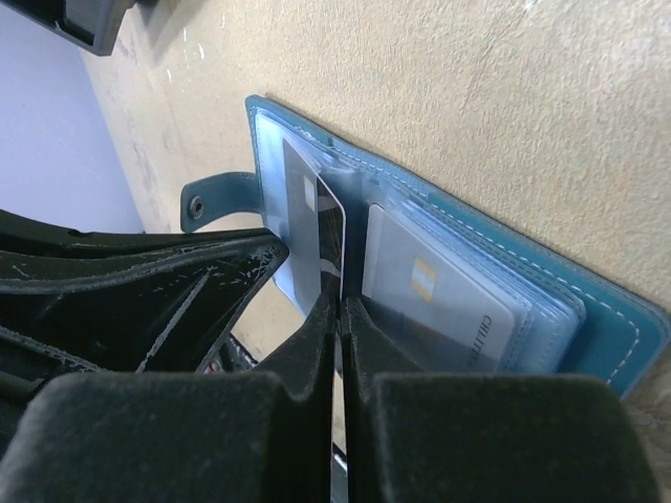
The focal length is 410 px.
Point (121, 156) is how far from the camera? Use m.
0.591
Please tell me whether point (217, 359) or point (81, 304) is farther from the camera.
point (217, 359)
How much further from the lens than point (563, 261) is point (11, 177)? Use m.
0.490
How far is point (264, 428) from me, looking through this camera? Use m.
0.032
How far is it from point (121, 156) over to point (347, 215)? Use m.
0.575
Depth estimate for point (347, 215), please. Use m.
0.133
